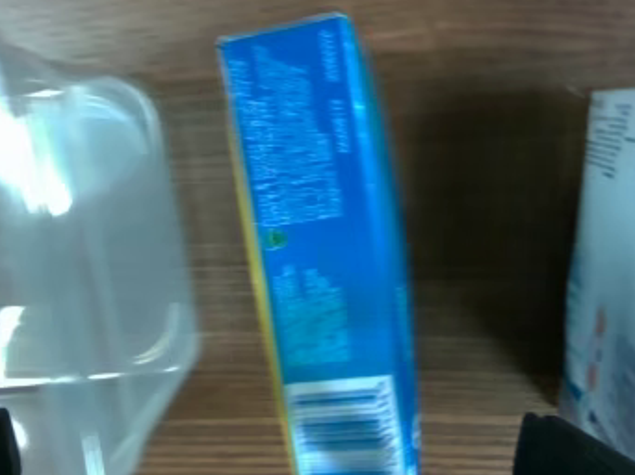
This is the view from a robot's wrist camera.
1. From where this photo was taken, how far away is the blue box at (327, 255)? Roughly is fine.
Roughly 127mm.
2. To point the jaws dead-on at the blue box, how much should they move horizontally and vertically in the gripper's own frame? Roughly is fine.
9mm right and 11mm up.
